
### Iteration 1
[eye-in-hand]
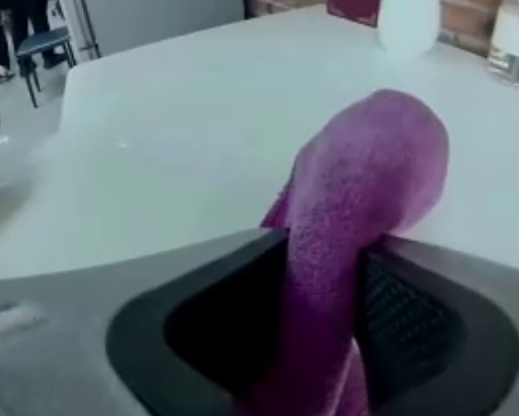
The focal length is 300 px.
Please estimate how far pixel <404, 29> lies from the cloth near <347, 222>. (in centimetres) 41.6
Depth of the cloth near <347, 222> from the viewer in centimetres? 9.7
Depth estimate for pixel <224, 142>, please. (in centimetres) 31.9

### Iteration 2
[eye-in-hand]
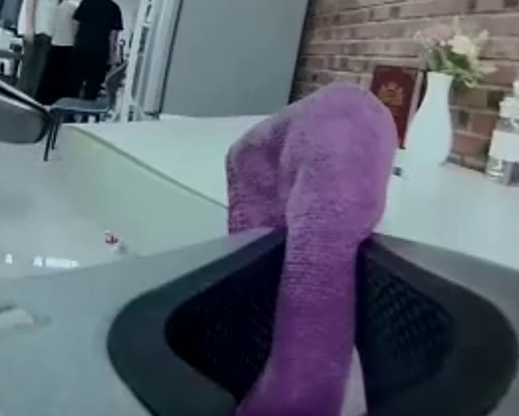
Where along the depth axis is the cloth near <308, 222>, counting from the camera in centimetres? 9.9
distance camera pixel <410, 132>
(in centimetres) 60.9
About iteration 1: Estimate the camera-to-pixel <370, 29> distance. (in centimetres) 48.2
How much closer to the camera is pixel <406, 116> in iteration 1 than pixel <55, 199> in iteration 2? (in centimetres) 159.1
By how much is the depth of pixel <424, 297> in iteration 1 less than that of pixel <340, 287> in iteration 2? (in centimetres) 2.7
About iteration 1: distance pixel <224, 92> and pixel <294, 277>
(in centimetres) 33.4
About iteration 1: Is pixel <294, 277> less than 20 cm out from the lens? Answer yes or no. Yes.
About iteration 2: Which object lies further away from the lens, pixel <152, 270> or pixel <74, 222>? pixel <74, 222>
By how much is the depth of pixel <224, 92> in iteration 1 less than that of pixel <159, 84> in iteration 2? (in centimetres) 55.0
